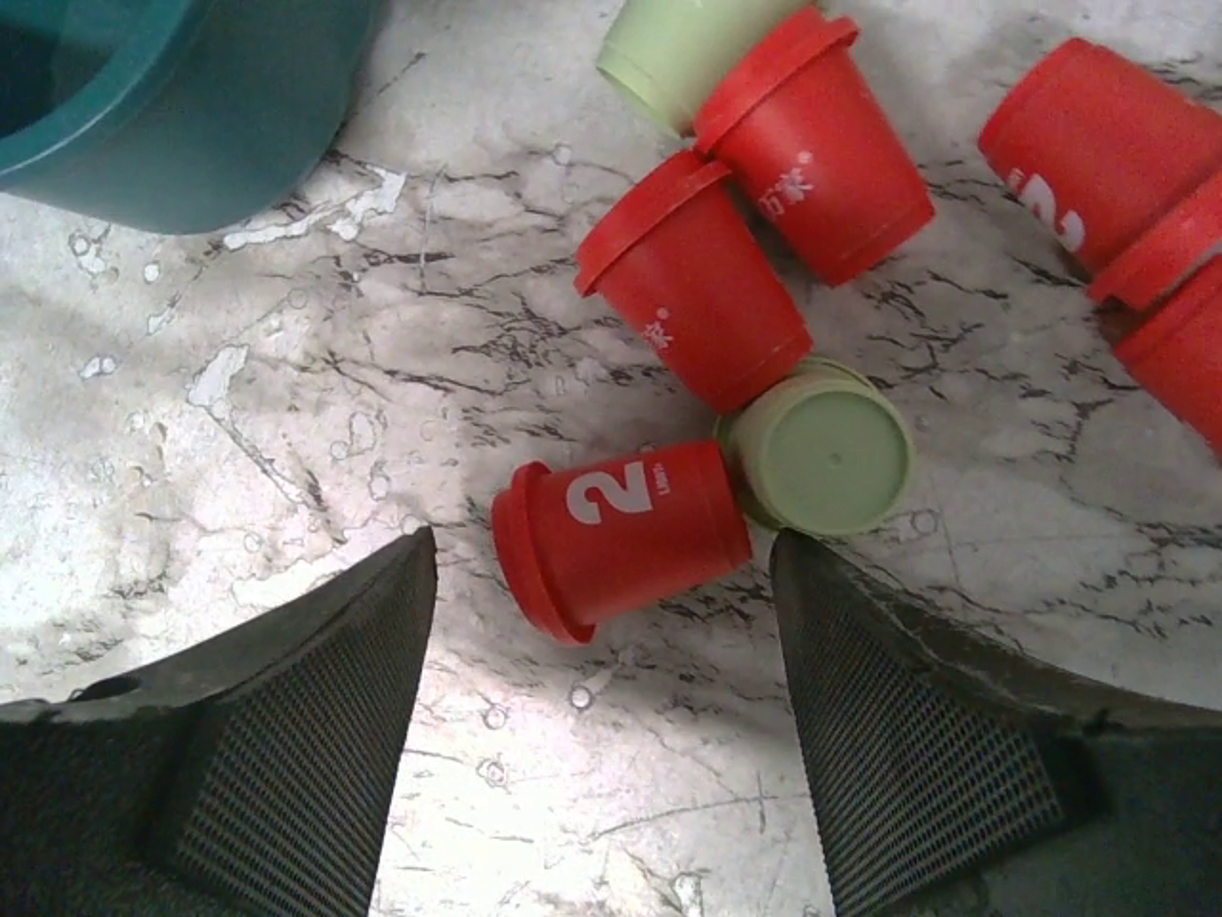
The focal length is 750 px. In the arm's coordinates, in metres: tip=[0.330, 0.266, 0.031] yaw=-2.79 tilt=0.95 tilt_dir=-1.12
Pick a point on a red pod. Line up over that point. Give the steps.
Red pod: at (673, 256)
Where the gripper would land: (587, 554)
Offset right in the picture ≈ 0.020 m
Offset up in the picture ≈ 0.054 m
Picture right, in the arm's axes = (cos(yaw), sin(yaw)) = (cos(-2.79), sin(-2.79)) = (-0.939, -0.344)
Picture up, in the arm's axes = (-sin(yaw), cos(yaw)) = (0.344, -0.939)
Move = offset right * picture right + offset up * picture up = 0.020 * (-0.939, -0.344) + 0.054 * (0.344, -0.939) = (0.000, -0.058) m
Goal = tip + move = (0.330, 0.266) + (0.000, -0.058) = (0.330, 0.208) m
Distance to move = sqrt(0.000^2 + (-0.058)^2) = 0.058 m
Already lined up (within 0.02 m)? 0.058 >= 0.02, so no
